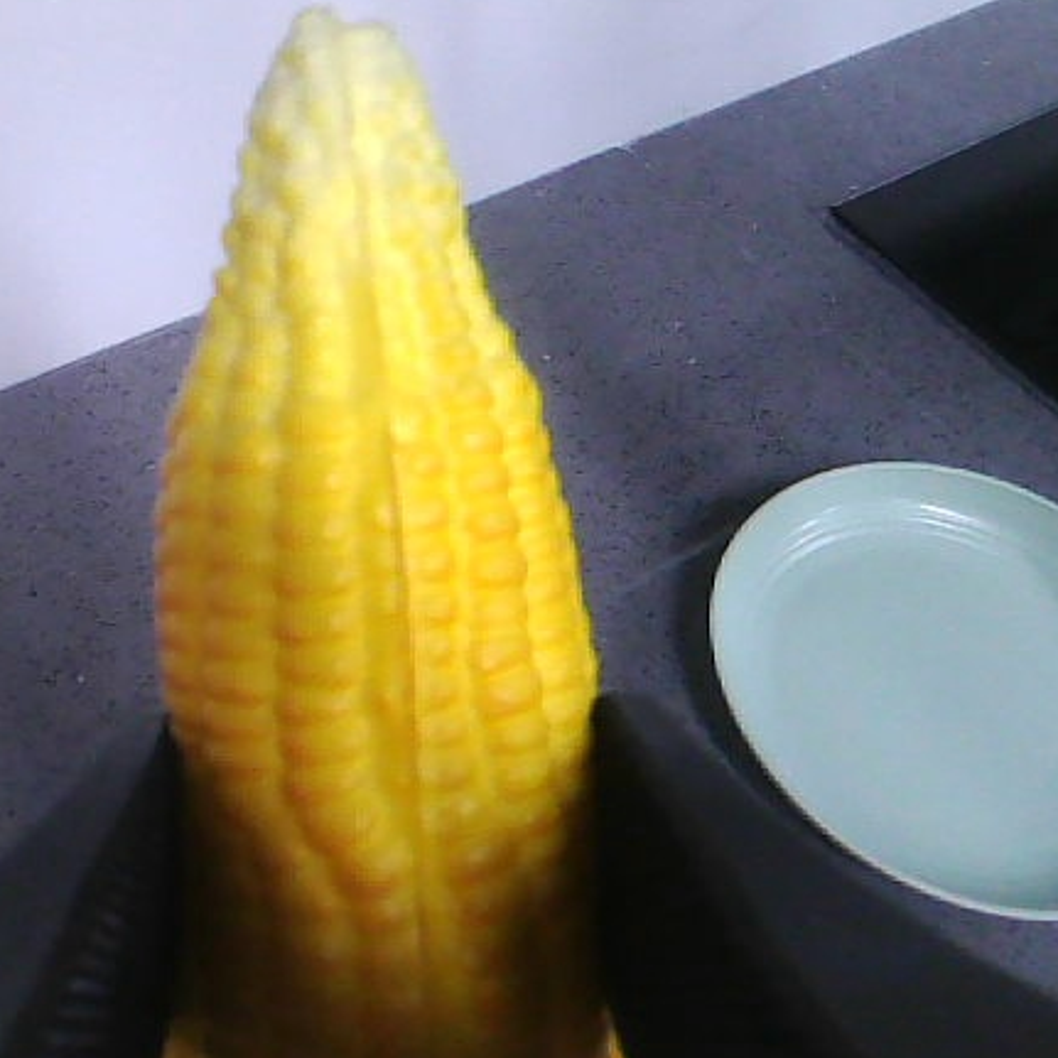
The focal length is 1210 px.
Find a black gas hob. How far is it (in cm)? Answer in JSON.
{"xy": [1051, 231], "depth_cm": 66.0}
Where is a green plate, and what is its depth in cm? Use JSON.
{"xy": [958, 673], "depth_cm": 48.9}
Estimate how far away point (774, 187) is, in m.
0.681
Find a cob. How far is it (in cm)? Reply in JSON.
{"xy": [374, 624], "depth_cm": 9.7}
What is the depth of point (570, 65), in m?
0.631
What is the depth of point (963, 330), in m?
0.617
